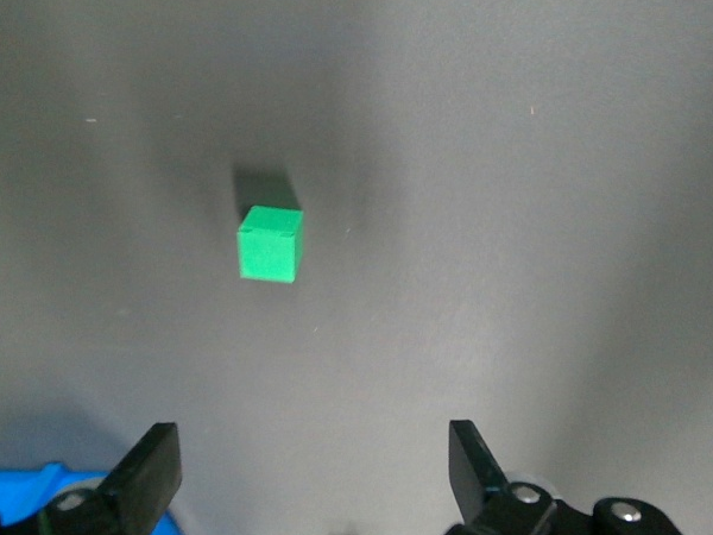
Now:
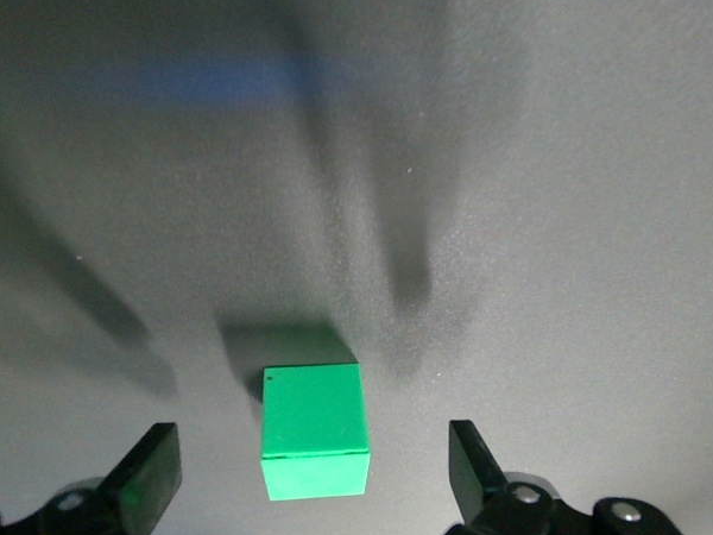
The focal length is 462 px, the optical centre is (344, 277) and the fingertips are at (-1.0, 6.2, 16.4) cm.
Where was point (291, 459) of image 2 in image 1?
[254, 232]
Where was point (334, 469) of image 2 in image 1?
[275, 246]
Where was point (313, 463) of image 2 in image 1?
[264, 237]
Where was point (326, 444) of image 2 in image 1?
[273, 229]
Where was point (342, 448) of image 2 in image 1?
[280, 231]
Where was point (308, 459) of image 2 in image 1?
[262, 234]
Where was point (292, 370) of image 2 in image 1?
[267, 209]
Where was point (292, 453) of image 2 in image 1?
[255, 228]
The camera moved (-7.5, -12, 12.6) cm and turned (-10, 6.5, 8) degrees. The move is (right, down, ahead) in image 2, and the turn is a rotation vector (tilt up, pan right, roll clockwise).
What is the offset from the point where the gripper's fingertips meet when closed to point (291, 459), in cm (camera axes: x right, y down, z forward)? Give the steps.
Match in image 1: (254, 232)
Lens distortion: small
Corrected for the turn = (254, 232) rotated by (10, -6.5, -8) degrees = (183, 164)
Parallax in y = 164 - 459 = -295 px
Pixels from centre = 164 - 277 = -113 px
Depth = (focal length * move down - pixels from centre * move ahead) / parallax = (462 * (-12) - (-113) * 12.6) / (-295) = (-5544 - (-1423.8)) / (-295) = -4120.2 / (-295) = 14.0 cm
Right of the camera = (x - centre x) * depth / focal length = (291 - 344) * 14.0 / 462 = -1.6 cm
Down from the camera = (y - centre y) * depth / focal length = (459 - 277) * 14.0 / 462 = 5.5 cm
From the fingertips = (right, down, depth) - fingertips = (-1.6, 5.5, 14.0) - (-1.0, 6.2, 16.4) = (-0.6, -0.7, -2.4) cm
Between the fingers? yes
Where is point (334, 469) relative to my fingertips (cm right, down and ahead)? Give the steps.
Match in image 1: (275, 246)
Lens distortion: small
Corrected for the turn = (275, 246) rotated by (10, -6.5, -8) degrees = (208, 176)
Parallax in y = 176 - 469 = -293 px
Pixels from centre = 176 - 277 = -101 px
Depth = (focal length * move down - pixels from centre * move ahead) / parallax = (462 * (-12) - (-101) * 12.6) / (-293) = (-5544 - (-1272.6)) / (-293) = -4271.4 / (-293) = 14.6 cm
Right of the camera = (x - centre x) * depth / focal length = (334 - 344) * 14.6 / 462 = -0.3 cm
Down from the camera = (y - centre y) * depth / focal length = (469 - 277) * 14.6 / 462 = 6.1 cm
From the fingertips = (right, down, depth) - fingertips = (-0.3, 6.1, 14.6) - (-1.0, 6.2, 16.4) = (0.7, -0.1, -1.8) cm
Between the fingers? yes
